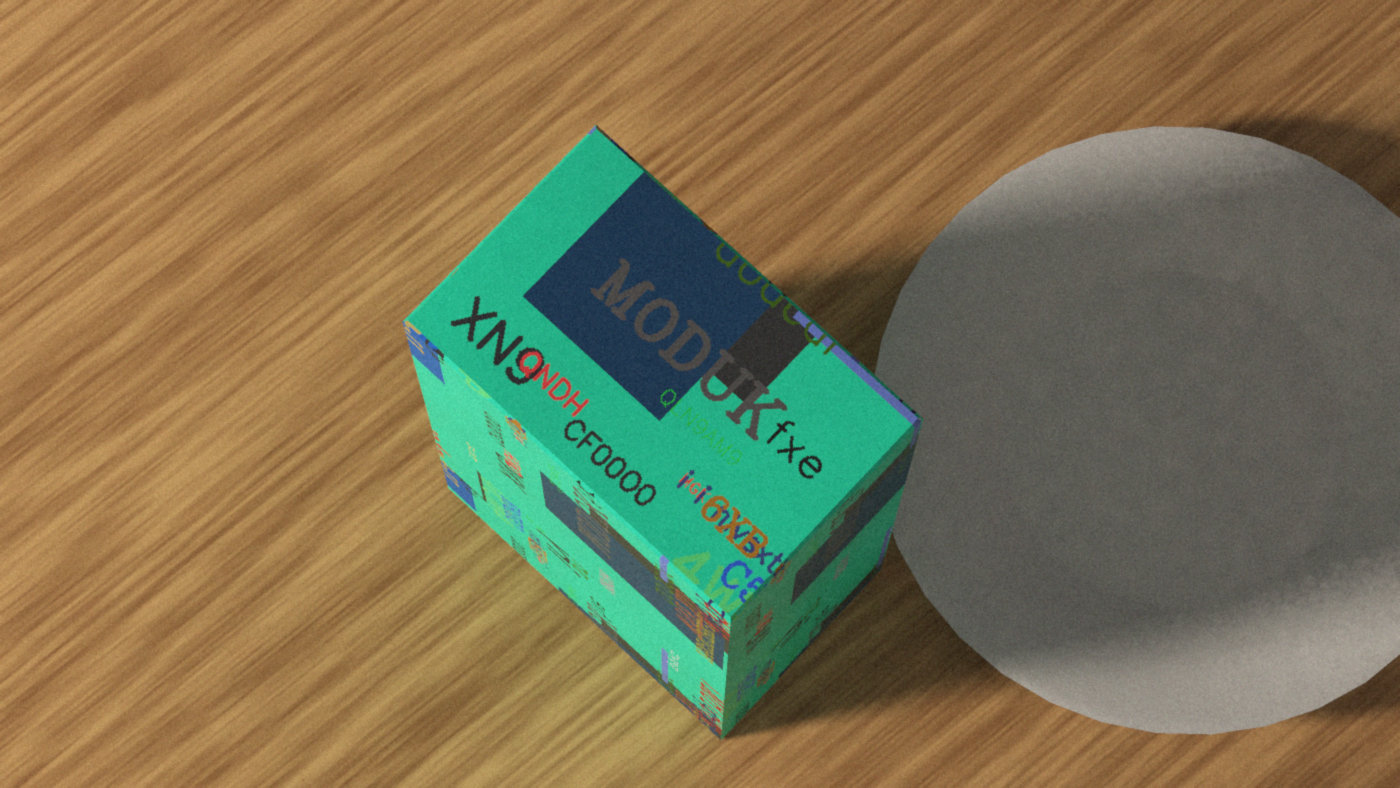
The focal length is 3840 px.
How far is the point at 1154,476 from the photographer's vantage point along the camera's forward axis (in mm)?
960

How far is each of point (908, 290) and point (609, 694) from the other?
125 millimetres

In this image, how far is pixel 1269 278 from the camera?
96.9 cm

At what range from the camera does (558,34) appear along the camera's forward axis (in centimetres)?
99.0

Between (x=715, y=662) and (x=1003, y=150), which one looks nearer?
(x=715, y=662)

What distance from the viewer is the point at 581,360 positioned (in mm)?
796

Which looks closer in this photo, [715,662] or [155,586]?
[715,662]

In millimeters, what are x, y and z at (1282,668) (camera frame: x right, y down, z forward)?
(142, 67, 938)

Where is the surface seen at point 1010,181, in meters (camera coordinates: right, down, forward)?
(0.078, -0.053, 0.962)

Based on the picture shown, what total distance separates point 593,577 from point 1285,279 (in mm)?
203

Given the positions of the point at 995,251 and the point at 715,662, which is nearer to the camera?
the point at 715,662

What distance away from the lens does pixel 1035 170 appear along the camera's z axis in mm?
963

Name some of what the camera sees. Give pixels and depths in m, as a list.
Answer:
- box (660,430): 0.793 m

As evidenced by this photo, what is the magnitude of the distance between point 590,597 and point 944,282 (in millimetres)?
122

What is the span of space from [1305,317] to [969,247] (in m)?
0.09

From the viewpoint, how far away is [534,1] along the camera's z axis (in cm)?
99.2

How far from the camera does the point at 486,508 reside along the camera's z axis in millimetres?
936

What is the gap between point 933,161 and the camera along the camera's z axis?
3.223 feet
